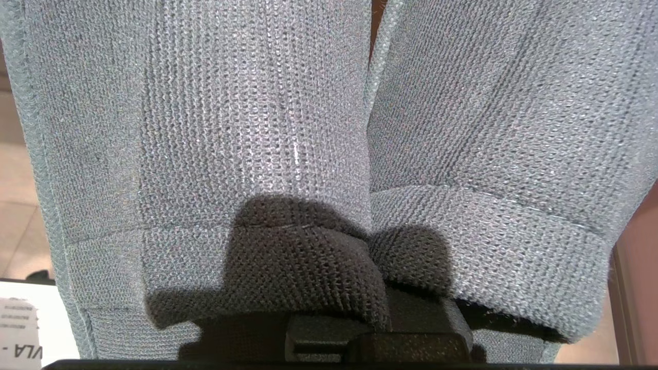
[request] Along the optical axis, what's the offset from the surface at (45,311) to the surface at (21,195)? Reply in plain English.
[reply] The difference in camera distance, the surface at (21,195) minus the surface at (45,311), is 296 mm.
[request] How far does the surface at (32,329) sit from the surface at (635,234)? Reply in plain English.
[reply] Measured point to point, the surface at (635,234) and the surface at (32,329) are 988 mm apart.
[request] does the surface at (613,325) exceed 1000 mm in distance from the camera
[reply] No
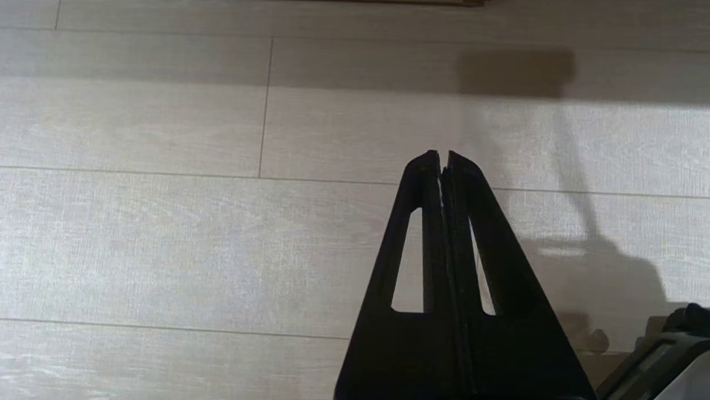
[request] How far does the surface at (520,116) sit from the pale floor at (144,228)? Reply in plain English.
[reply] Measured point to point, the pale floor at (144,228) and the surface at (520,116) are 515 mm apart.
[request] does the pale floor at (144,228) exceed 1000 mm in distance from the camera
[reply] No
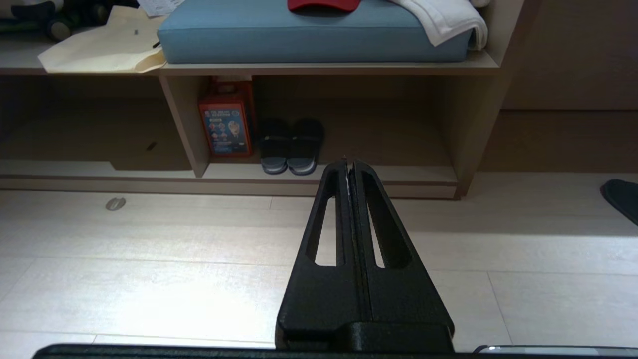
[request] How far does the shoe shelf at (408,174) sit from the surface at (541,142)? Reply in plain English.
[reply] Measured point to point, the surface at (541,142) and the shoe shelf at (408,174) are 605 mm apart.
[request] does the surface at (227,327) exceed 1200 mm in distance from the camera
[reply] No
